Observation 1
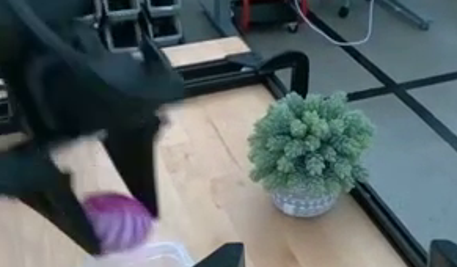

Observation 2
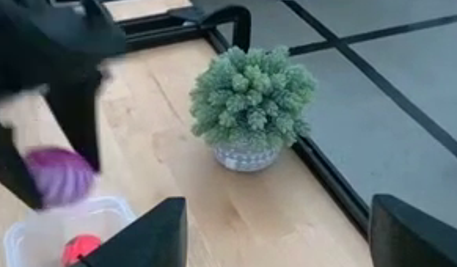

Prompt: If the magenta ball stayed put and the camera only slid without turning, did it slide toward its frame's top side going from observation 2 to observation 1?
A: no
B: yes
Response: B

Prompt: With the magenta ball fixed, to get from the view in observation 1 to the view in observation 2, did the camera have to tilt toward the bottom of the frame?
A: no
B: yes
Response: B

